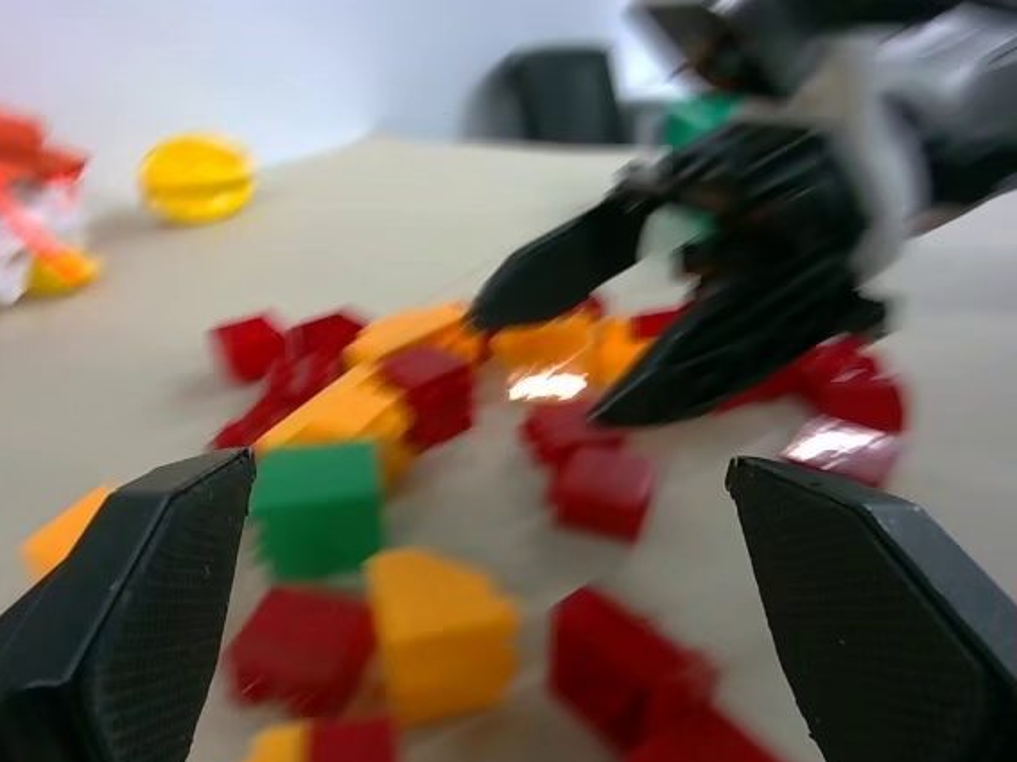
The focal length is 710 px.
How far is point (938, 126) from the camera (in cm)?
19.2
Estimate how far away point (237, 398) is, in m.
0.343
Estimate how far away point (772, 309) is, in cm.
19.0
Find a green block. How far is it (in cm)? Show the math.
Position in the image: (318, 493)
Endpoints: (312, 447), (321, 576)
Apparent size = sqrt((321 - 312)^2 + (576 - 447)^2) = 129 px
True size: about 4.2 cm
Depth = focal length * true size / apparent size = 710 * 4.2 / 129 = 23.1 cm
